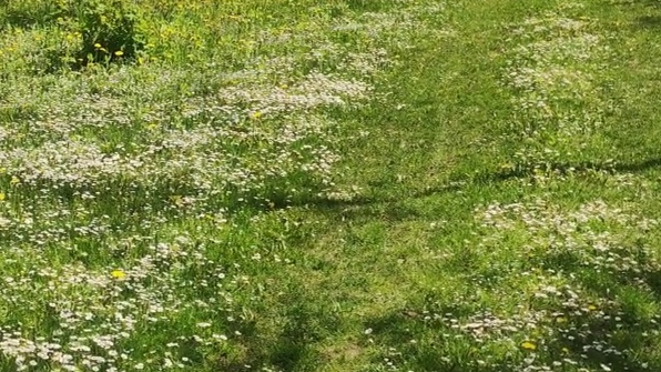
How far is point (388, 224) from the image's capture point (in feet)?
32.0

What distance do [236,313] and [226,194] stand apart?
267 centimetres

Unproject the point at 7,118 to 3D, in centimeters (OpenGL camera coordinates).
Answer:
(-483, 101, -1201)

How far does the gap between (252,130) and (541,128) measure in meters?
4.29

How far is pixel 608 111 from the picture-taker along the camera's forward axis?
13570 mm

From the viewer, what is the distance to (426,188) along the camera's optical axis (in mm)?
10794

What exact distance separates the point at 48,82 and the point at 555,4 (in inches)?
511

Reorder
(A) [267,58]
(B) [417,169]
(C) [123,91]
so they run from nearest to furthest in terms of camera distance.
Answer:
(B) [417,169] → (C) [123,91] → (A) [267,58]

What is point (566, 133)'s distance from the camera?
12489 mm

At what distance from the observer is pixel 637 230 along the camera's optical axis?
9566mm

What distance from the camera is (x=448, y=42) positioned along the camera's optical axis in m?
17.9

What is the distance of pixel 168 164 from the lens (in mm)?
10778

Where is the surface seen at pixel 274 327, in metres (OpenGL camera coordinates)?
(-0.52, -1.27, -7.56)

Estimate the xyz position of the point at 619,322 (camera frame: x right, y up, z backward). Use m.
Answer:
(2.53, -1.20, -7.73)

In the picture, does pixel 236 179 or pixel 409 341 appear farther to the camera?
pixel 236 179

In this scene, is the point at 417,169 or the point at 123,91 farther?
the point at 123,91

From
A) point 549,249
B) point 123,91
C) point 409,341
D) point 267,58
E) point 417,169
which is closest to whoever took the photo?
point 409,341

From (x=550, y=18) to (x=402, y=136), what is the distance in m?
8.74

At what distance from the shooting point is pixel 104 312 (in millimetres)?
7321

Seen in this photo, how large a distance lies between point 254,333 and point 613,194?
525 cm

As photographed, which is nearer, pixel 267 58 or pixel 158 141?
pixel 158 141

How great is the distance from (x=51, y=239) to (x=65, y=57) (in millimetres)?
7361

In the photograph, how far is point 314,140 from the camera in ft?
40.2
